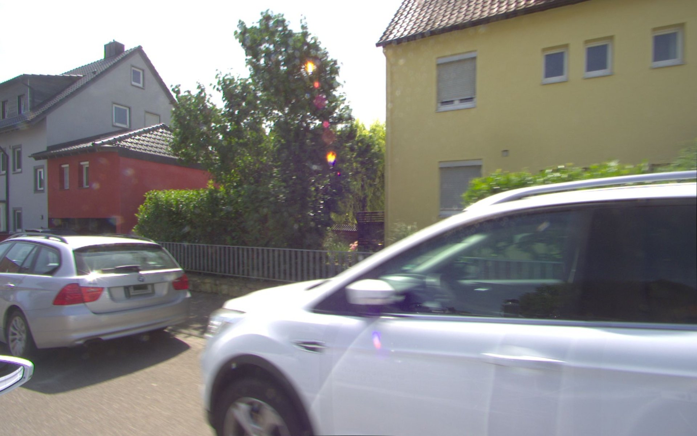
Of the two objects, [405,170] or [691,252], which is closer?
[691,252]

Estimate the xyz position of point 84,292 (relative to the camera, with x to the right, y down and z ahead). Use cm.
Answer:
(-287, 70, 386)

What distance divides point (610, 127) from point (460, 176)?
132 inches

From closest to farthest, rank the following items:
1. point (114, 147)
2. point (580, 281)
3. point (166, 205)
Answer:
point (580, 281)
point (166, 205)
point (114, 147)

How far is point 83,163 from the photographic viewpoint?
54.7 feet

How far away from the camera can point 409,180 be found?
9.98 m

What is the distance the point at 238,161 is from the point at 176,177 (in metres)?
9.52

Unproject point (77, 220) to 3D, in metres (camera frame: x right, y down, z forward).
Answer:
(-14.68, -0.21, 19.25)

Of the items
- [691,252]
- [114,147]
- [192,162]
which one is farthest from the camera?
[114,147]

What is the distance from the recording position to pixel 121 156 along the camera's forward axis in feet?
49.5

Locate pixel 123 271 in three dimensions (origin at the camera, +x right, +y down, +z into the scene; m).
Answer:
(-2.68, 0.53, 4.24)

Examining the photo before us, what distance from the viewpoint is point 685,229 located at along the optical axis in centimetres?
123

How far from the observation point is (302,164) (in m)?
7.41

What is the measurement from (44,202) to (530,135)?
2188 cm

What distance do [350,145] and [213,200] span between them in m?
3.35

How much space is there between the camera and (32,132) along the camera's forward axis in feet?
61.8

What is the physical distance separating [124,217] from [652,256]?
57.7 feet

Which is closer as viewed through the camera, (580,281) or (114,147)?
(580,281)

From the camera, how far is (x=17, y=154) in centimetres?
1977

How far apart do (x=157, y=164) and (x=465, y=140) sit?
14.0 metres

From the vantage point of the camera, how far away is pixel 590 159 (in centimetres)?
807

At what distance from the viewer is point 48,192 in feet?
58.5

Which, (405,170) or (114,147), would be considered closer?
(405,170)
